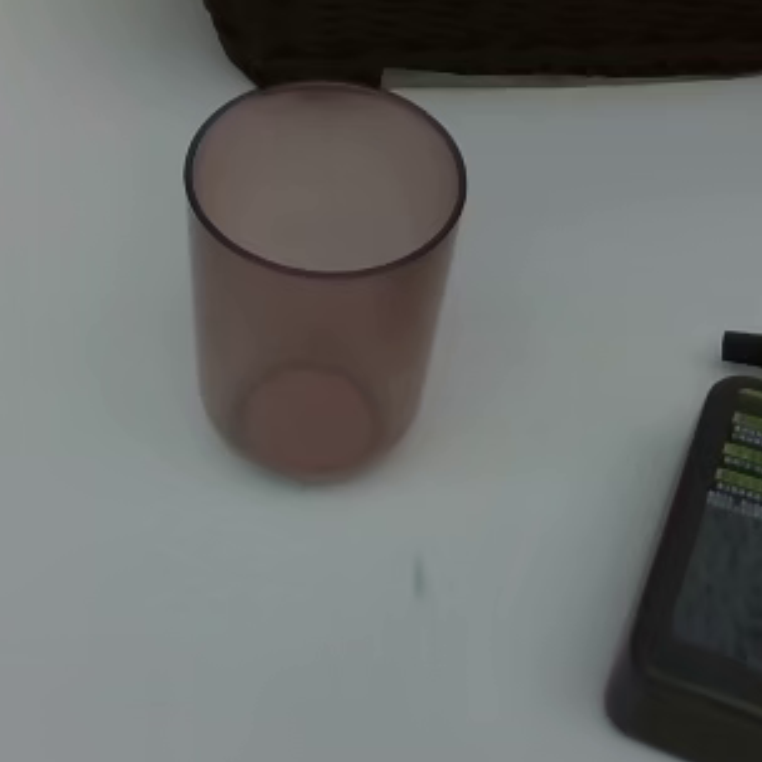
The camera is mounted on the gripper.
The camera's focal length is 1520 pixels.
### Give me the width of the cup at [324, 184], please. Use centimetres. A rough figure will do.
6 cm

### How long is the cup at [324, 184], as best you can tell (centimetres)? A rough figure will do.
11 cm

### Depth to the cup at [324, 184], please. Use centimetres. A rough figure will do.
41 cm

